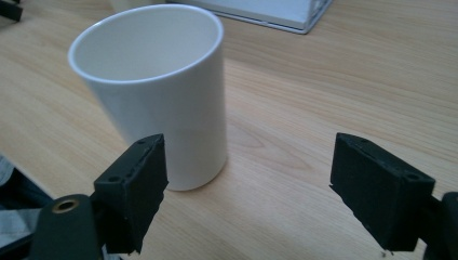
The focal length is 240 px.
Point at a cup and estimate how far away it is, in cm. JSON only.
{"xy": [145, 56], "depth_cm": 15.1}
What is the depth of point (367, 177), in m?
0.073
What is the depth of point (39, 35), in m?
0.344
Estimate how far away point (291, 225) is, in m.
0.152
